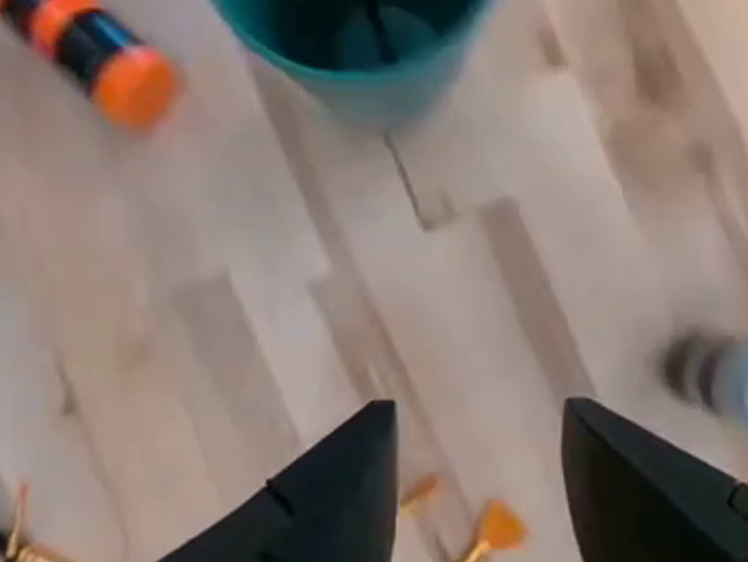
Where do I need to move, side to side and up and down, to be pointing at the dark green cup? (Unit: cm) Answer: Left 4.1 centimeters; up 7.4 centimeters
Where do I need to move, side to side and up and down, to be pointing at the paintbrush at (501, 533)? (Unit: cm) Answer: Right 2.2 centimeters; down 14.4 centimeters
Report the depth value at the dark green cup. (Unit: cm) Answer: 29.6 centimeters
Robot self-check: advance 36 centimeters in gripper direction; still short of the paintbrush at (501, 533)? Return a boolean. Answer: False
